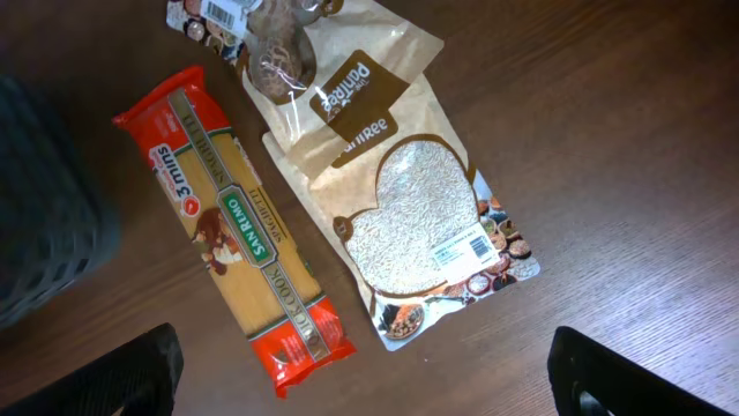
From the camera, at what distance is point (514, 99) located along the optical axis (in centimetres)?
33.7

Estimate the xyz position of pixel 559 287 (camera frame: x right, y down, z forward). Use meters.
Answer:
(0.175, 0.073, 0.338)

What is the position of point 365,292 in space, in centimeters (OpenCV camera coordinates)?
(-0.1, 7.8, 34.1)

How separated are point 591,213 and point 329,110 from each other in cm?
25.0

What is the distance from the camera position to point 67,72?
0.391 m

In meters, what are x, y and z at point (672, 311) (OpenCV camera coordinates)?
(0.270, 0.092, 0.327)

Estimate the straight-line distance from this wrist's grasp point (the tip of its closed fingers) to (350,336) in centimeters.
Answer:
28.4

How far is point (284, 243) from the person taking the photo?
351 millimetres

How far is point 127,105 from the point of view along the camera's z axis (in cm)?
38.4

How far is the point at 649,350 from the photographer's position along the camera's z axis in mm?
331

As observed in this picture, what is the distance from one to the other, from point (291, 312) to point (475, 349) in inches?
6.86

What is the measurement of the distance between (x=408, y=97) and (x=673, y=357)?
0.330m

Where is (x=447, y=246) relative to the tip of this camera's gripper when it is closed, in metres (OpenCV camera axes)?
(0.071, 0.000, 0.233)

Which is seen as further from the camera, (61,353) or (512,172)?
(61,353)

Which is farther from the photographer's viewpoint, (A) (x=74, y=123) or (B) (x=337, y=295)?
(A) (x=74, y=123)

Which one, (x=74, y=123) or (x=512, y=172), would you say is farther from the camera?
(x=74, y=123)

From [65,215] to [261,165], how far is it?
6.68 inches

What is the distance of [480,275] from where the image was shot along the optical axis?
0.329m

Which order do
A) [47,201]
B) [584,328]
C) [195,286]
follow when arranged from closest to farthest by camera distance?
[47,201], [584,328], [195,286]

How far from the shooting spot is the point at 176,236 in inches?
15.05

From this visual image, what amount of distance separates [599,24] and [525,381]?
0.328 meters

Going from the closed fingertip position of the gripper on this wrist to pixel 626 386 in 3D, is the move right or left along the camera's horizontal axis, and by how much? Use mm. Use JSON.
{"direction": "right", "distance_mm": 48}

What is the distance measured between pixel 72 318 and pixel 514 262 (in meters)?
0.459

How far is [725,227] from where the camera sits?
0.319 meters

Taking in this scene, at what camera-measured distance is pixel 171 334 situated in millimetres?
92

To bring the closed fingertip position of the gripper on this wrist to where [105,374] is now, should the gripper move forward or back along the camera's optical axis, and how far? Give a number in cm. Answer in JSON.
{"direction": "back", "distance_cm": 2.6}

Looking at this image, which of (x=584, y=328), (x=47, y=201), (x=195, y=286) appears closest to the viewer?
(x=47, y=201)
